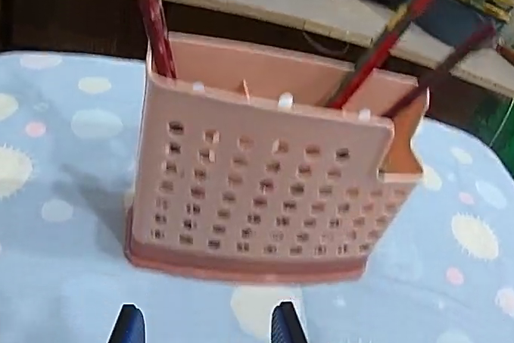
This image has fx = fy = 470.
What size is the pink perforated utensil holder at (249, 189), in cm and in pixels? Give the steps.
Actual size ≈ 15.8 cm
Edges: (265, 281), (292, 52)
Size in pixels = sqrt((292 - 265)^2 + (281 - 52)^2) = 231 px
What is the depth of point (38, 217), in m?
0.330
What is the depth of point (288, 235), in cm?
30.0
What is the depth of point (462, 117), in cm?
92.4
